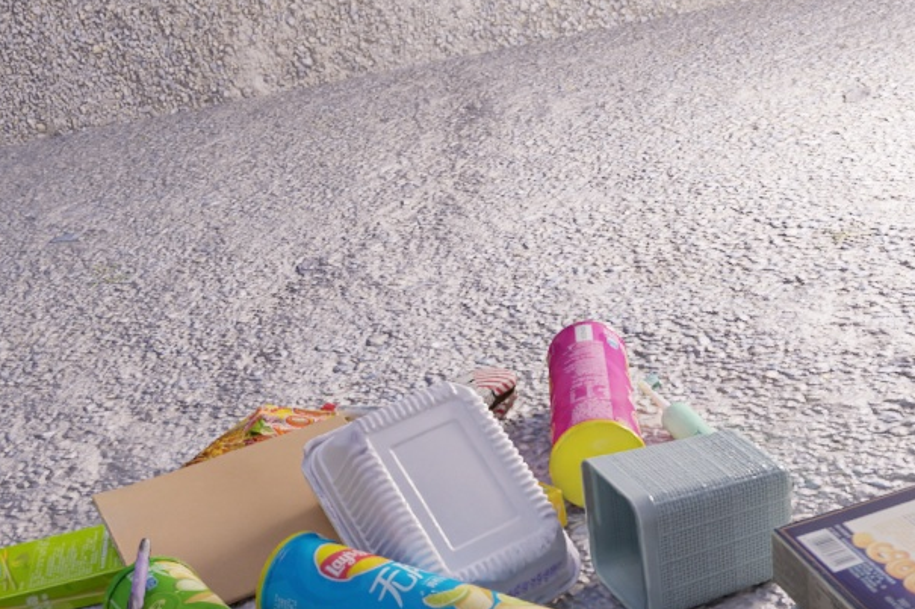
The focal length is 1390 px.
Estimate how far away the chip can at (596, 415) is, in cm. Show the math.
Edge pixels: (581, 320), (582, 508)
Physical span parallel to the image plane: about 14.7 cm
Span in the image = sqrt((582 - 581)^2 + (508 - 320)^2) = 188 px
Distance from the camera = focal length * physical span / span in the image = 1390 * 14.7 / 188 = 108.7 cm
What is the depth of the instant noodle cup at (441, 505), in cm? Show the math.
Edge pixels: (432, 385), (550, 602)
Physical span parallel to the image plane: about 16.1 cm
Span in the image = sqrt((550 - 432)^2 + (602 - 385)^2) = 247 px
Distance from the camera = focal length * physical span / span in the image = 1390 * 16.1 / 247 = 90.6 cm
